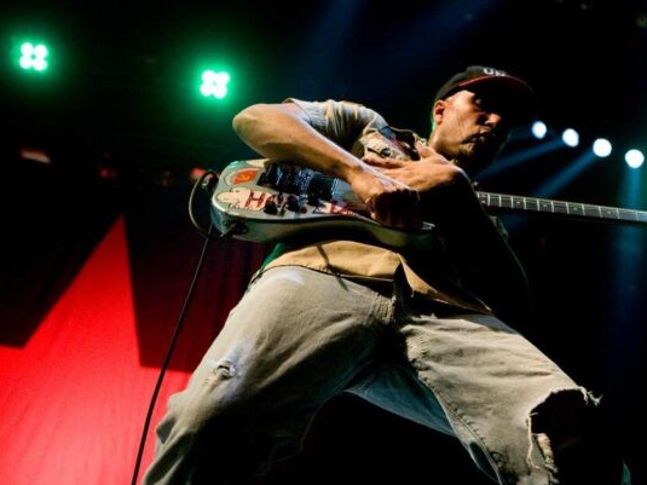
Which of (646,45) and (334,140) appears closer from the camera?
(334,140)

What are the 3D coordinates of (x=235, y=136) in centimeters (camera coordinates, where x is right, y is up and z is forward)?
(-95, 116, 538)

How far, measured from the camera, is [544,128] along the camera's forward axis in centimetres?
523

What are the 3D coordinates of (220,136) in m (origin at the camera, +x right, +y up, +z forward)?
(-1.11, 1.16, 5.41)

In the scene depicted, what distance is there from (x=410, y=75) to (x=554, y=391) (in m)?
4.68

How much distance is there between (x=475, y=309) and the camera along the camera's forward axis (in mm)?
1592

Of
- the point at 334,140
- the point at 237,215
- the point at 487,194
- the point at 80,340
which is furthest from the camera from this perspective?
the point at 80,340

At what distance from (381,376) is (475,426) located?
353 mm

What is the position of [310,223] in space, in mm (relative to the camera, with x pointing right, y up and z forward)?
(-43, 65, 1646)

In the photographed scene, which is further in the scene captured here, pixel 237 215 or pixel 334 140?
pixel 334 140

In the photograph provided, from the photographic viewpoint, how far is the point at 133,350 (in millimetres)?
3759

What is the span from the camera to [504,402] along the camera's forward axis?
4.20 feet

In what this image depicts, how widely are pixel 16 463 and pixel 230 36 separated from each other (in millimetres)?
4089

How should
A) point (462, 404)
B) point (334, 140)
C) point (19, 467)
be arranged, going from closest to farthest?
point (462, 404)
point (334, 140)
point (19, 467)

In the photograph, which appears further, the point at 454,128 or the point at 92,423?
the point at 92,423

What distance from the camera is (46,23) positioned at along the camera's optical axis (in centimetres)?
493

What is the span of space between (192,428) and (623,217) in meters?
2.47

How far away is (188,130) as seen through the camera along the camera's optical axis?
5384 mm

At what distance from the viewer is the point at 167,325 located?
4015 mm

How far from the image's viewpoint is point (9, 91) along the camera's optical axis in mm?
5033

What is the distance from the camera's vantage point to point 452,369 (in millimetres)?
1375

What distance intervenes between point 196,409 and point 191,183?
15.0 feet

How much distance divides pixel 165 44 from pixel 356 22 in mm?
1974
